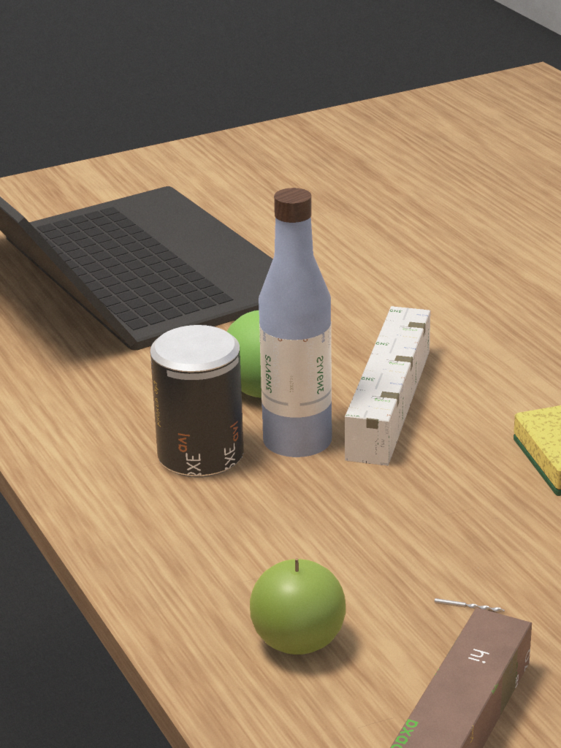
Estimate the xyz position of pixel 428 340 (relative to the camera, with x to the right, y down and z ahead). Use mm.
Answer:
(138, -32, 1595)

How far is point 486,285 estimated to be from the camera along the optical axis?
5.660ft

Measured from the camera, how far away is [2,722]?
8.273 ft

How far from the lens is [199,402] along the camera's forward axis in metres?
1.39

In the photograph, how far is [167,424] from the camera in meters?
1.42

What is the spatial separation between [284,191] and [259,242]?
1.469ft

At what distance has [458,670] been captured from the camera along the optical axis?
3.798 ft

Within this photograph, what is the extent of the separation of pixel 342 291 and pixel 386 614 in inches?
20.50

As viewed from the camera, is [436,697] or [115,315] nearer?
[436,697]

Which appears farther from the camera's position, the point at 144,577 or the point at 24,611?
the point at 24,611

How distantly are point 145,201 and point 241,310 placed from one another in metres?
0.28

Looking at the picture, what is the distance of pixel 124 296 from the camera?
169.5 centimetres

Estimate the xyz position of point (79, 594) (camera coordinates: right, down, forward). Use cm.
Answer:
(-15.5, 17.0, 131.7)

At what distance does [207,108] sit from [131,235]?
2864mm

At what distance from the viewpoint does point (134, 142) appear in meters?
4.43

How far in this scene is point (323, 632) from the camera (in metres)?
1.21

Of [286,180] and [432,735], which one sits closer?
[432,735]
